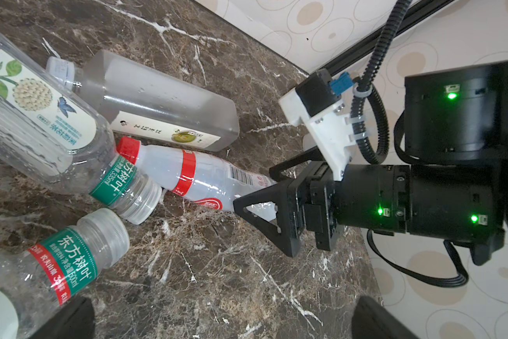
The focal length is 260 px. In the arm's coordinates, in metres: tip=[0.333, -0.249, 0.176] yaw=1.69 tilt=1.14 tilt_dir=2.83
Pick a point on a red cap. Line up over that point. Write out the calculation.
Red cap: at (129, 145)
Spot straight below the gripper: (74, 318)
Offset right in the image ≈ 0.006 m
Offset up in the image ≈ 0.134 m
Image right, in the arm's axes = (cos(yaw), sin(yaw)) = (cos(1.69), sin(1.69)) = (-0.119, 0.993)
Image up, in the arm's axes = (-sin(yaw), cos(yaw)) = (-0.993, -0.119)
Move = offset right × image right + offset up × image up = 0.006 × (-0.119, 0.993) + 0.134 × (-0.993, -0.119) = (-0.134, -0.010) m
Target = tip + move = (0.333, -0.249) + (-0.134, -0.010) = (0.199, -0.259) m
Distance to move = √((-0.134)² + (-0.010)²) = 0.134 m
Lined up before moving (within 0.02 m)? 0.134 ≥ 0.02, so no
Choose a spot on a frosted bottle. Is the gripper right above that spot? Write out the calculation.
Frosted bottle: at (152, 106)
Spot straight below the gripper: (74, 318)
Offset right in the image ≈ 0.012 m
Offset up in the image ≈ 0.166 m
Image right, in the arm's axes = (cos(yaw), sin(yaw)) = (cos(1.69), sin(1.69)) = (-0.119, 0.993)
Image up, in the arm's axes = (-sin(yaw), cos(yaw)) = (-0.993, -0.119)
Move = offset right × image right + offset up × image up = 0.012 × (-0.119, 0.993) + 0.166 × (-0.993, -0.119) = (-0.166, -0.008) m
Target = tip + move = (0.333, -0.249) + (-0.166, -0.008) = (0.167, -0.257) m
Distance to move = √((-0.166)² + (-0.008)²) = 0.166 m
Lined up (within 0.02 m)? 0.166 ≥ 0.02, so no
